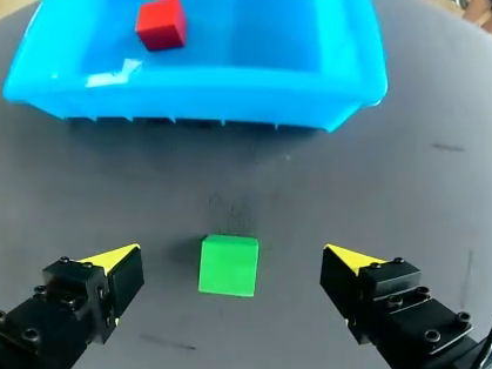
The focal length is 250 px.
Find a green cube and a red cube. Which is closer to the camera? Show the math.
Green cube: at (229, 266), depth ≈ 12.3 cm
Red cube: at (160, 22), depth ≈ 14.7 cm
Comparison: 12.3 < 14.7
Closer: green cube
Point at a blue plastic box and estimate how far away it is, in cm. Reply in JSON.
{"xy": [349, 29], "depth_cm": 11.1}
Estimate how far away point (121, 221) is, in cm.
15.9
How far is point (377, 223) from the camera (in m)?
0.15
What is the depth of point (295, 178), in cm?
15.8
